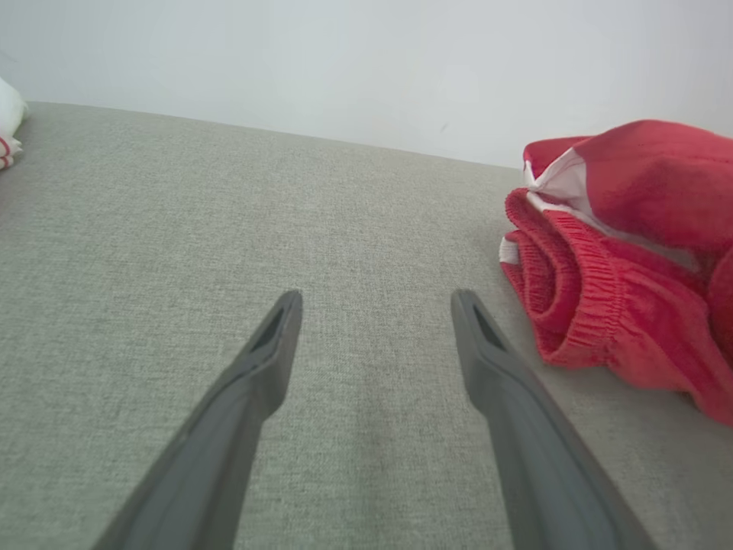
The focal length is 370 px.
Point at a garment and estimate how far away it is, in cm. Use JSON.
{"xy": [655, 259], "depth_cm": 17.7}
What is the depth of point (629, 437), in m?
0.18
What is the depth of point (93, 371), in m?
0.15
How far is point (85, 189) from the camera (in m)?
0.24
